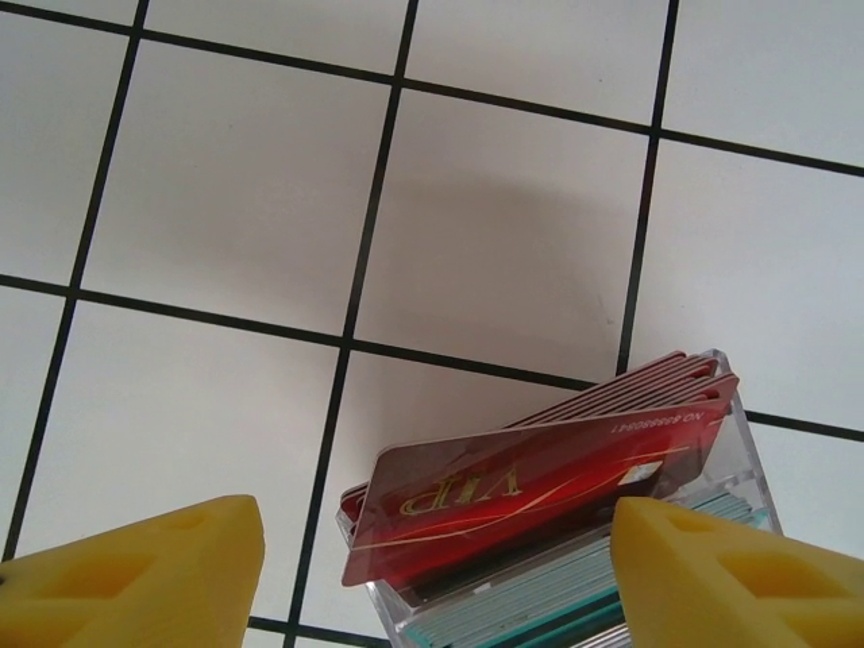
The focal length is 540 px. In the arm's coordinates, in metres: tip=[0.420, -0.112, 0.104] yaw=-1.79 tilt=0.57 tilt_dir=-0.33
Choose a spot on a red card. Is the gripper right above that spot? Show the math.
Red card: pixel (540, 493)
Going straight down, the gripper lands at: (429, 497)
Error right in the image ≈ 0.026 m
Error up in the image ≈ -0.001 m
Image right, in the arm's axes = (cos(yaw), sin(yaw)) = (cos(-1.79), sin(-1.79)) = (-0.217, -0.976)
Image up, in the arm's axes = (-sin(yaw), cos(yaw)) = (0.976, -0.217)
Move = error right × image right + error up × image up = 0.026 × (-0.217, -0.976) + (-0.001) × (0.976, -0.217) = (-0.007, -0.025) m
Target = tip + move = (0.420, -0.112) + (-0.007, -0.025) = (0.413, -0.137) m
Length of the move = √((-0.007)² + (-0.025)²) = 0.026 m
Lined up (within 0.02 m)? 0.026 ≥ 0.02, so no
